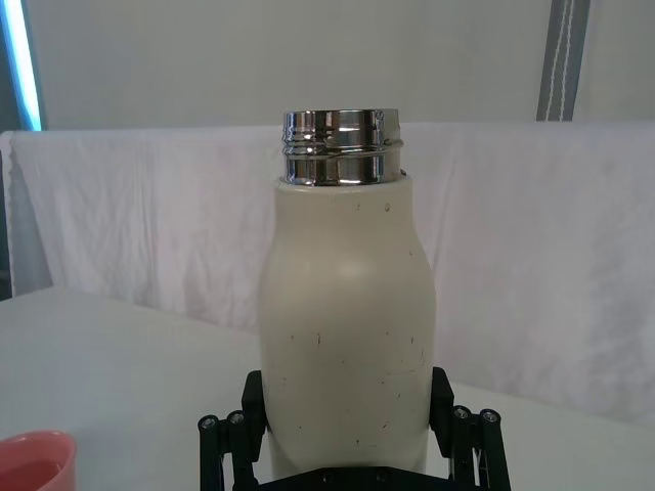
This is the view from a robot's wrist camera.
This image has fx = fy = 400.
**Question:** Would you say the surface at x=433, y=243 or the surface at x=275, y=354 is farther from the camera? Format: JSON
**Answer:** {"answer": "surface at x=433, y=243"}

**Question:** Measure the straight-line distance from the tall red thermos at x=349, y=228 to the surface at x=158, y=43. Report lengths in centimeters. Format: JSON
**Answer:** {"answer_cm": null}

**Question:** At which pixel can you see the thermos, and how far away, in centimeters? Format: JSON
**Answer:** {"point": [348, 318], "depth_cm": 11.9}

